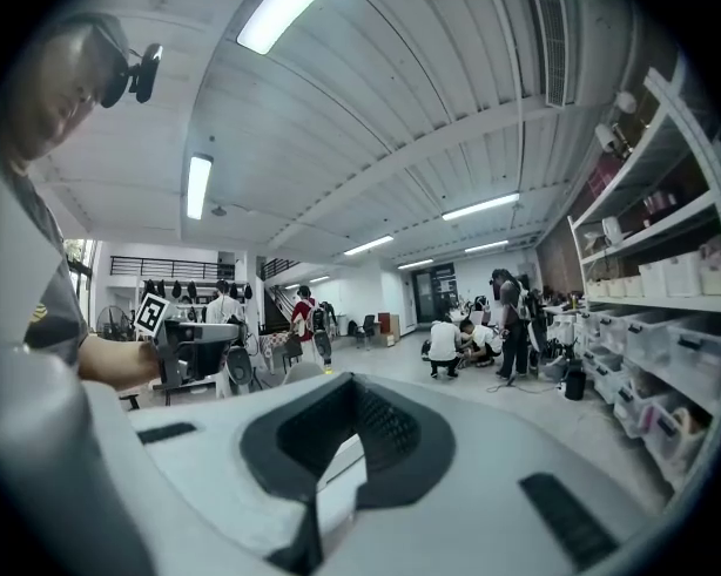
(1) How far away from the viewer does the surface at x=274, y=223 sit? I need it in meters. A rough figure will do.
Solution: 3.03 m.
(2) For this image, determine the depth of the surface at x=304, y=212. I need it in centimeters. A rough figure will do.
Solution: 285 cm.
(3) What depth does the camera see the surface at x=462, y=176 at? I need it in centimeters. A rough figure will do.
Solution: 211 cm.
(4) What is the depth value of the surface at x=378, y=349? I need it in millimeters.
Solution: 4578 mm.
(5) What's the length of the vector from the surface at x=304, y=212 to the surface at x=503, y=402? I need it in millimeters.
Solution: 3858 mm.
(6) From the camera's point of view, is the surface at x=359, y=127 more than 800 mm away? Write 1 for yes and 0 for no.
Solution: 1
